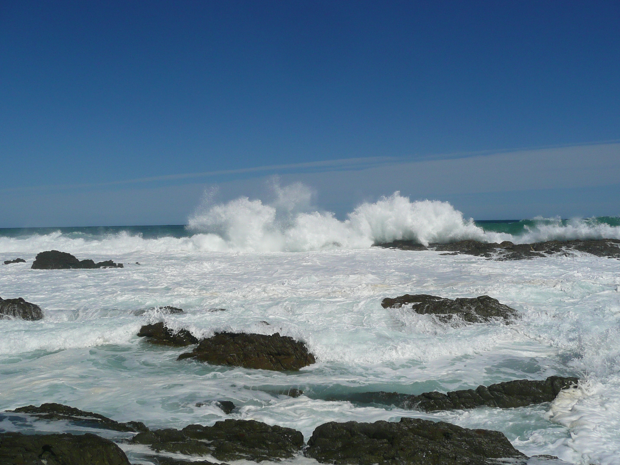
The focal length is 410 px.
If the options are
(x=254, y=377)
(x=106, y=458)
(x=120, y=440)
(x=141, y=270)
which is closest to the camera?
(x=106, y=458)

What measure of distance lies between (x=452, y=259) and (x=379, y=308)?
9.28 meters

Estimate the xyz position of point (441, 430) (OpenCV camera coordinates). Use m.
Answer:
(1.17, 1.77, 3.65)

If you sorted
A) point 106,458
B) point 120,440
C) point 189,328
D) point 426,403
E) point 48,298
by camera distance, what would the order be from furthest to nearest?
1. point 48,298
2. point 189,328
3. point 426,403
4. point 120,440
5. point 106,458

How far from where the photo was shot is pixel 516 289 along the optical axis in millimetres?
9940

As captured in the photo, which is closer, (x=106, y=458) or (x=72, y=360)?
(x=106, y=458)

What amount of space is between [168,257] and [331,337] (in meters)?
15.8

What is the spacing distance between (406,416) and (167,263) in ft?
51.1

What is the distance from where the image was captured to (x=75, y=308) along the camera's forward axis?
950 centimetres

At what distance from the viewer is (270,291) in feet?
36.1

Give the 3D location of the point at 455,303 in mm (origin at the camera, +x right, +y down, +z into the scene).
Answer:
(2956, 1459, 8320)

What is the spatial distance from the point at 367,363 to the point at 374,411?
1785 mm

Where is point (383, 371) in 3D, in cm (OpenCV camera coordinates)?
(108, 205, 605)

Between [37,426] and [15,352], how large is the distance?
4.06 meters

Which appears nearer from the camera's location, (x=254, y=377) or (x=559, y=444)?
(x=559, y=444)

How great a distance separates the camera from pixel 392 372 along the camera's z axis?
5.99 metres

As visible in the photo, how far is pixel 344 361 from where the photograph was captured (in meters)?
6.54

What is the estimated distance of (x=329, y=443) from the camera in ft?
11.8

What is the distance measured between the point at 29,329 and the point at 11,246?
74.5ft

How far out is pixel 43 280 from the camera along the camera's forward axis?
44.5ft

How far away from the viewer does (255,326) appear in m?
7.31

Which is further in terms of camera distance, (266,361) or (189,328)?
(189,328)

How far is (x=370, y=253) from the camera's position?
69.3 feet
